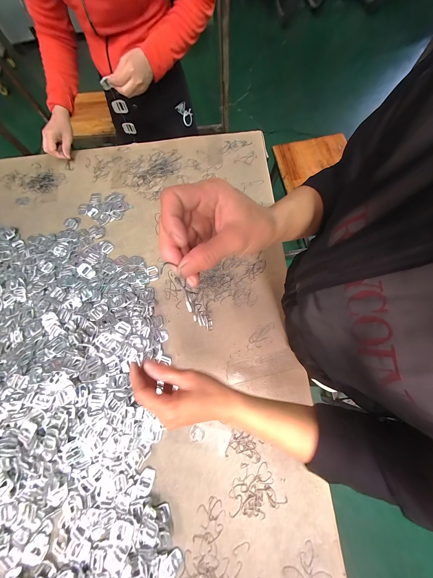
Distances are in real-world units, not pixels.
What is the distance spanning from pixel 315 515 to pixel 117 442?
40.4 centimetres

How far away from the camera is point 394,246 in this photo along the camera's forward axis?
149 mm

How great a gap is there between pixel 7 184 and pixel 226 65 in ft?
3.328

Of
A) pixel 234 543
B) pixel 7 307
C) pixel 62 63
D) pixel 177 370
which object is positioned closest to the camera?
pixel 177 370

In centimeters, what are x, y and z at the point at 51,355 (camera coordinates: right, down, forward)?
(-33.7, 13.7, 40.0)

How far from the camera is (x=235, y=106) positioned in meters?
1.999

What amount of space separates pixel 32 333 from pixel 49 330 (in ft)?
0.183

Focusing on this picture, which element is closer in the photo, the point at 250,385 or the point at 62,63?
the point at 250,385

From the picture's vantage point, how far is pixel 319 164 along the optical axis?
829 millimetres

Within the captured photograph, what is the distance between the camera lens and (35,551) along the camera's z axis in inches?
14.51

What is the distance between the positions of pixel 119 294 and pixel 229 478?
1.508ft

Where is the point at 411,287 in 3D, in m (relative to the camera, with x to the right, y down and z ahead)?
(0.144, -0.001, 0.143)

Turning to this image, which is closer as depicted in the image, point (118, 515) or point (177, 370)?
point (177, 370)

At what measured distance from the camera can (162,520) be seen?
36.0cm

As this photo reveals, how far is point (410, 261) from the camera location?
5.54 inches

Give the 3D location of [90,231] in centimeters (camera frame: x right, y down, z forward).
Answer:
(-35.8, -16.1, 56.2)

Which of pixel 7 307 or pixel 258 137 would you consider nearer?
pixel 7 307

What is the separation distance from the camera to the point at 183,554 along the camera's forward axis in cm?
35.6

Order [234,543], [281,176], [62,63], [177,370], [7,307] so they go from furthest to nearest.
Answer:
[281,176]
[62,63]
[7,307]
[234,543]
[177,370]

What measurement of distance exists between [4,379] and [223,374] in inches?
17.71

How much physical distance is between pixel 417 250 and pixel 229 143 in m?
0.681

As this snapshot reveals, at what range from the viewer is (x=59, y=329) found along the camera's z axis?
1.399 ft

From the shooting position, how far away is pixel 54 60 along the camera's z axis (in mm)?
547
